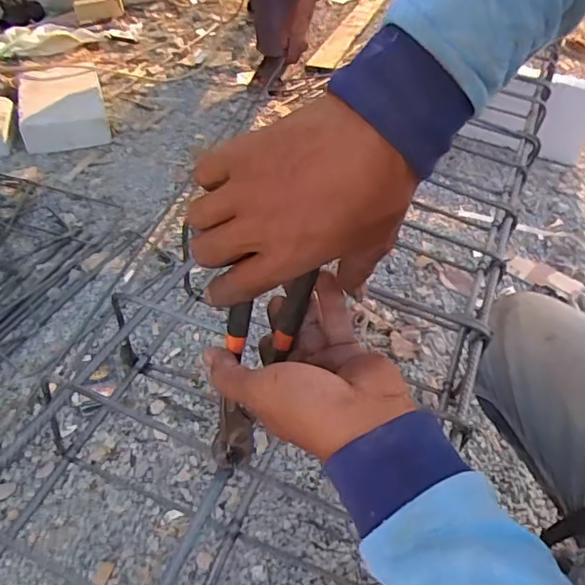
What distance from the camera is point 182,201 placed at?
115.9cm

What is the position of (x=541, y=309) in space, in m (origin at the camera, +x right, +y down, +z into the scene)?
(0.291, 0.020, 0.622)

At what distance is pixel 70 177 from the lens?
4.033 ft

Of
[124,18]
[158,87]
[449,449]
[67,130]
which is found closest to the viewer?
[449,449]

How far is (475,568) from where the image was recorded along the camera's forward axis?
23.4 centimetres

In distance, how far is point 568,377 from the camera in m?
0.528

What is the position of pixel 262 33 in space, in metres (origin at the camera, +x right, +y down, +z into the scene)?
(-0.086, -0.737, 1.519)

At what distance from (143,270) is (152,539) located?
1.651 ft

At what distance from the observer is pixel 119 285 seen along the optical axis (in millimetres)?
993

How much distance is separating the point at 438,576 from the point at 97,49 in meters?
1.948

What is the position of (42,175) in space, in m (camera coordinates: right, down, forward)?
(-0.567, -0.265, 1.209)

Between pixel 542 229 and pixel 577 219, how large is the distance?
0.125 m

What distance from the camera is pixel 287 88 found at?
1.616m

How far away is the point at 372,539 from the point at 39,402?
2.305 ft

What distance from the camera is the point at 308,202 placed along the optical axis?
0.264m

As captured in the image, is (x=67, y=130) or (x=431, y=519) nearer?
(x=431, y=519)

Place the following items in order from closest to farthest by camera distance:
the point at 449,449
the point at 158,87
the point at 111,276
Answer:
1. the point at 449,449
2. the point at 111,276
3. the point at 158,87

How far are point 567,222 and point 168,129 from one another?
1.017 metres

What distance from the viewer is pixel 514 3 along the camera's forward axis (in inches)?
9.71

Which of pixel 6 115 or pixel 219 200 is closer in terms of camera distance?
pixel 219 200

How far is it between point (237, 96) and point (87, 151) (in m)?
0.489

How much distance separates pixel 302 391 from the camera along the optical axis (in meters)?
0.293

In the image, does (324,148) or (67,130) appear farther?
(67,130)
